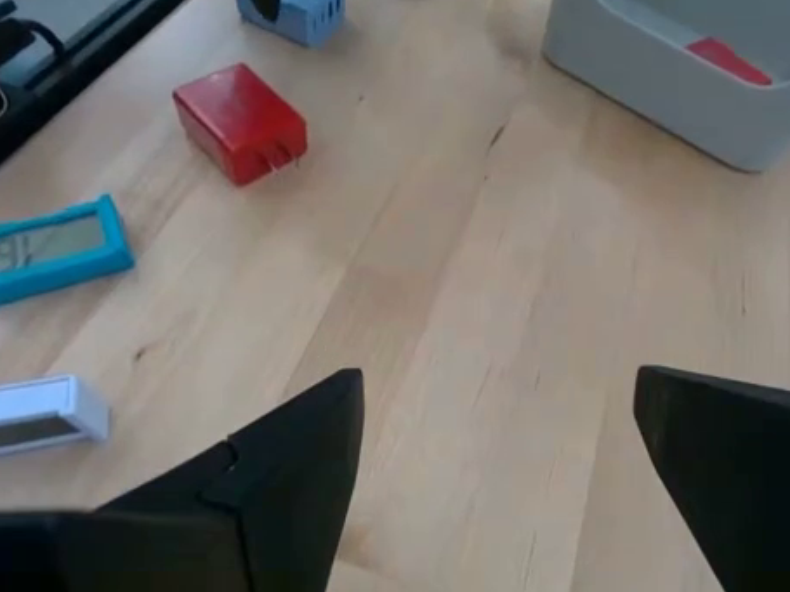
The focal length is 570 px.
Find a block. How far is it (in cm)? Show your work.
Location: (242, 124)
Edges: (199, 79), (282, 166)
Apparent size = √((282 − 199)² + (166 − 79)²) = 120 px
Actual size ≈ 6.2 cm
Depth = focal length × actual size / apparent size = 570 × 6.2 / 120 = 29.4 cm
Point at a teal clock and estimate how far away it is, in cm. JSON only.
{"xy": [26, 257], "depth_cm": 24.9}
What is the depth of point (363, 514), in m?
0.227
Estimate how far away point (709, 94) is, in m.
0.346
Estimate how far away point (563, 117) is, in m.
0.372
